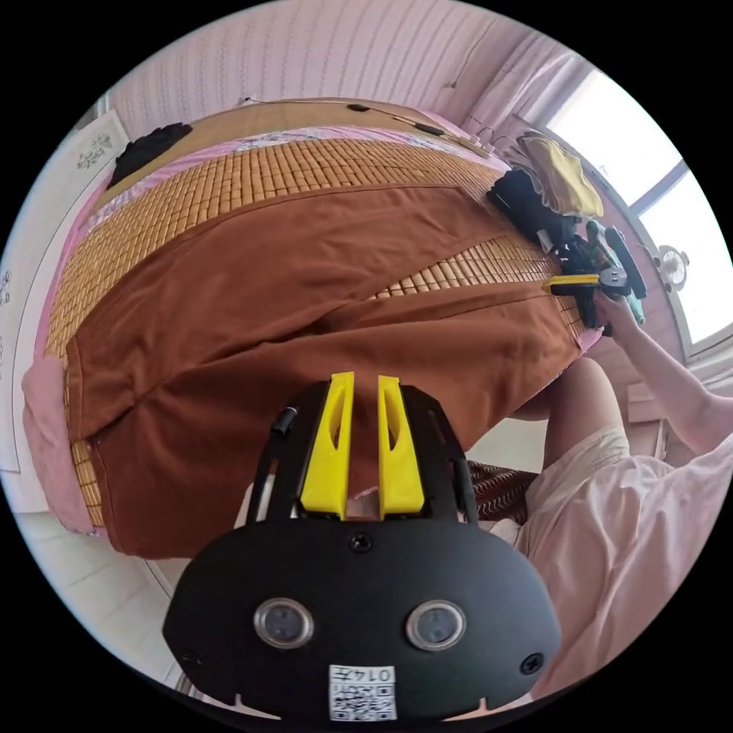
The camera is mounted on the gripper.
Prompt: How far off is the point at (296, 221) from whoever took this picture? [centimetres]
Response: 34.1 centimetres.

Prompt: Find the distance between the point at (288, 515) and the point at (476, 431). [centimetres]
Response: 31.4 centimetres.

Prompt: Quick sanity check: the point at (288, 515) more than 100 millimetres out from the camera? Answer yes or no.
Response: No.

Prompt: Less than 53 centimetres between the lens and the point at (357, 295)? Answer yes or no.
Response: Yes.

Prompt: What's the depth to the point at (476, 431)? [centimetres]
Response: 30.1 centimetres.

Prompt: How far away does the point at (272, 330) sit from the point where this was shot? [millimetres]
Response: 258 millimetres.

